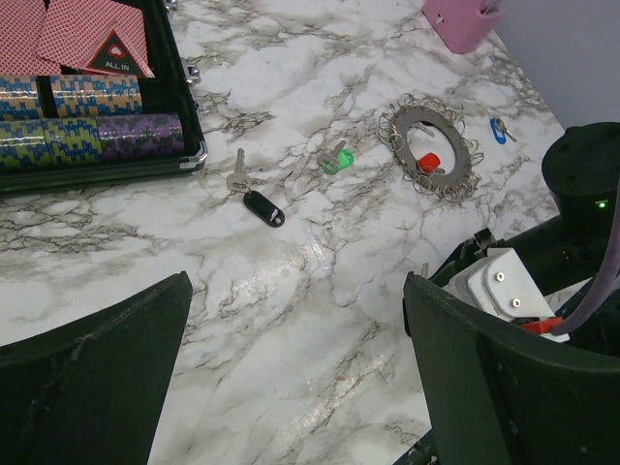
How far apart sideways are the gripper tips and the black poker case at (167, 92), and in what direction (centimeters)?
Close to 13.3 cm left.
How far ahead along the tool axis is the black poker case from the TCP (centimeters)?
Close to 25.7 cm.
